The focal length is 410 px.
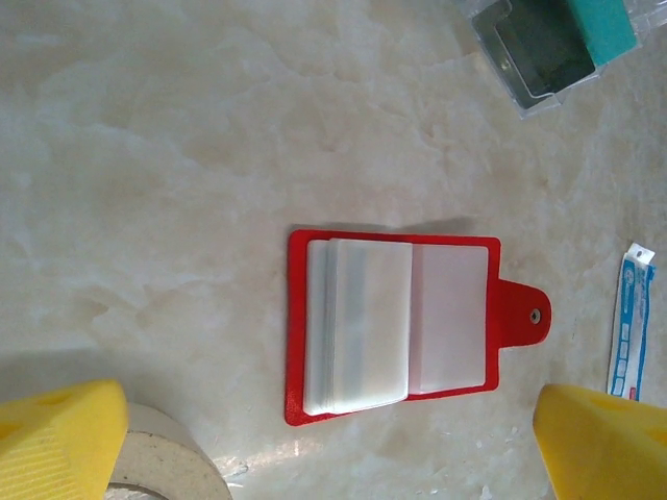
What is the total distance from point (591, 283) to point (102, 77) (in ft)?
1.493

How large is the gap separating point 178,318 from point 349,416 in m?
0.120

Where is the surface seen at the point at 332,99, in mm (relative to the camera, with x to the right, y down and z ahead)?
(4, -89, 237)

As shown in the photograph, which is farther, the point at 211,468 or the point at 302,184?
the point at 302,184

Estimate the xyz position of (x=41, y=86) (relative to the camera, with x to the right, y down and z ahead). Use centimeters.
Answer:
(-11.2, -6.6, 15.9)

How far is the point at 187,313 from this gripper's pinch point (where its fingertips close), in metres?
0.118

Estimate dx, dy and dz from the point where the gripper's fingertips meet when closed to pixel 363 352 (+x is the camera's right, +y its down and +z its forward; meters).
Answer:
(0.020, 0.022, 0.139)

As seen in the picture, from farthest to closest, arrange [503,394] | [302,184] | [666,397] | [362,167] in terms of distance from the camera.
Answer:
[666,397] → [503,394] → [362,167] → [302,184]

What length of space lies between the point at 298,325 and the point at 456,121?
191 mm

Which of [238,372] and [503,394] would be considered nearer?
[238,372]

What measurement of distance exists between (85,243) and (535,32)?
1.060ft

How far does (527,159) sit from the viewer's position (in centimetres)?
35.1

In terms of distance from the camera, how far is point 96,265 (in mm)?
170

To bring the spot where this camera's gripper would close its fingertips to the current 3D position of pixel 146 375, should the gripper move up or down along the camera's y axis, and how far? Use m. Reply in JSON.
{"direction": "down", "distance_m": 0.020}

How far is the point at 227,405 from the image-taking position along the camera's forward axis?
0.203 meters

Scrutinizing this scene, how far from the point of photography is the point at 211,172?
0.197 m

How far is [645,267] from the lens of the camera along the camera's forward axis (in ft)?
1.599

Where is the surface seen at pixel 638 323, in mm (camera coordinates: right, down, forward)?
(364, 82, 473)

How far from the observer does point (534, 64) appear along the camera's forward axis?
0.311m

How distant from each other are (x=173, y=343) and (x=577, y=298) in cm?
38.5

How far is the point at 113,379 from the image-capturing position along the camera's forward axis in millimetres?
174

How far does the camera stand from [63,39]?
0.163m

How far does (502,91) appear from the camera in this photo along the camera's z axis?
1.084 feet

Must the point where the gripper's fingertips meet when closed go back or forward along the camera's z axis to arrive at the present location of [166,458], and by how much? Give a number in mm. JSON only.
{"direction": "forward", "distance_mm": 58}

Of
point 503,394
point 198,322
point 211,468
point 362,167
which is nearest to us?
point 211,468

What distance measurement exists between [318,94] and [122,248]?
133 mm
